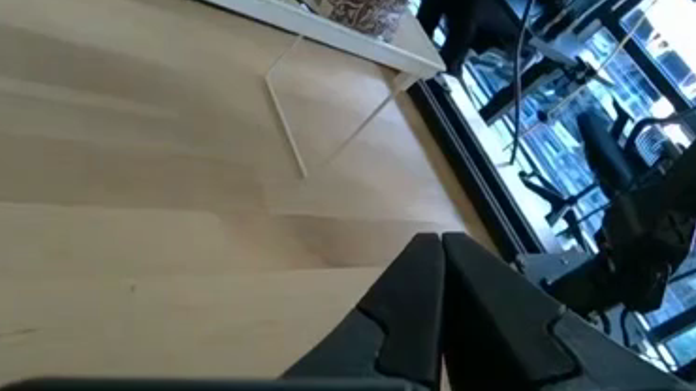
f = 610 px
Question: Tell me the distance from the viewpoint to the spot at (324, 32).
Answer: That's 36.4 cm.

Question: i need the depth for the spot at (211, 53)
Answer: Its depth is about 54.3 cm.

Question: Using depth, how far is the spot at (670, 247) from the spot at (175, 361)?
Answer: The distance is about 45.8 cm.

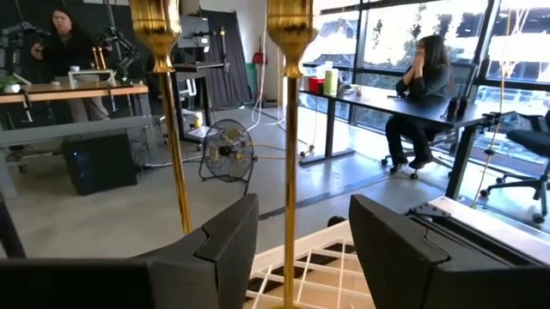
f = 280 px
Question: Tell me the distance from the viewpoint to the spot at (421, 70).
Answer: That's 228.2 cm.

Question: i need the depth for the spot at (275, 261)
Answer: Its depth is about 29.2 cm.

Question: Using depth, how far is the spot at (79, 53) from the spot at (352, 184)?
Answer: The distance is about 287.5 cm.

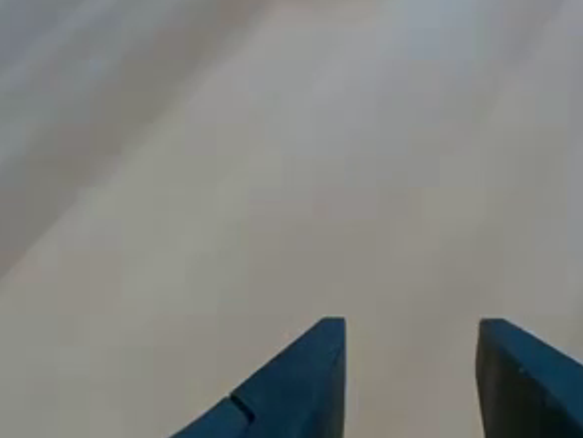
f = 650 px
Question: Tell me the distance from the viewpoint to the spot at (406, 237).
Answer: That's 31.9 cm.

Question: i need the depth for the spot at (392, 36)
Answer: Its depth is about 37.9 cm.

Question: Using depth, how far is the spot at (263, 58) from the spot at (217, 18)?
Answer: The distance is about 4.1 cm.

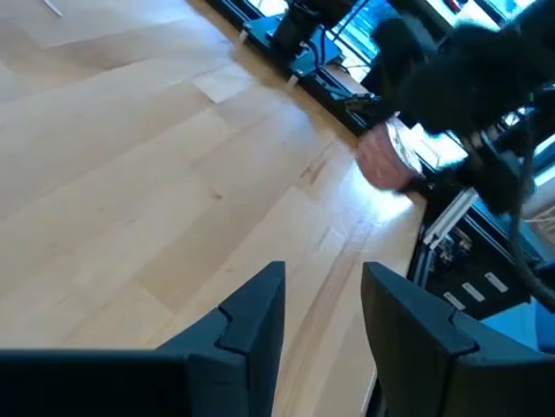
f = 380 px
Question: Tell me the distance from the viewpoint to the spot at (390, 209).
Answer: That's 55.6 cm.

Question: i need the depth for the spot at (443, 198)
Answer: Its depth is about 60.3 cm.

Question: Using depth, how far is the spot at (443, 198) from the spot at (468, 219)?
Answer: The distance is about 7.2 cm.

